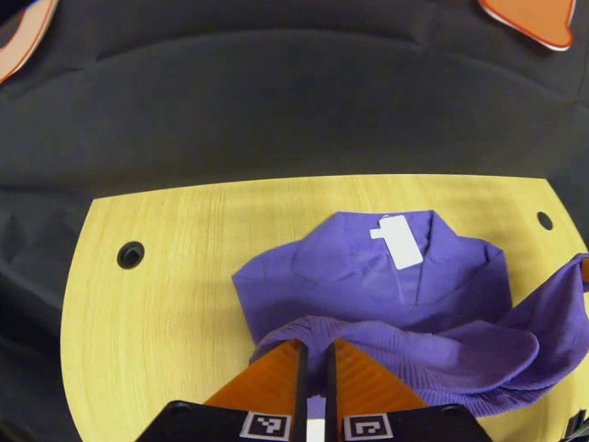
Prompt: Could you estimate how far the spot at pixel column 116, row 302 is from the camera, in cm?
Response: 37.9 centimetres

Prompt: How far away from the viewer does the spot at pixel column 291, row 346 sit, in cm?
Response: 12.7 centimetres

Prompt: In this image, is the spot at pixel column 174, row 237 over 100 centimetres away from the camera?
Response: No

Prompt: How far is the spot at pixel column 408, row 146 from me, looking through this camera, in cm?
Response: 43.5 centimetres

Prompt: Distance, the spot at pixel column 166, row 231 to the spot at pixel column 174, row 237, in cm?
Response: 2.7 centimetres

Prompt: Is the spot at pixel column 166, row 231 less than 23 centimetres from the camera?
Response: No

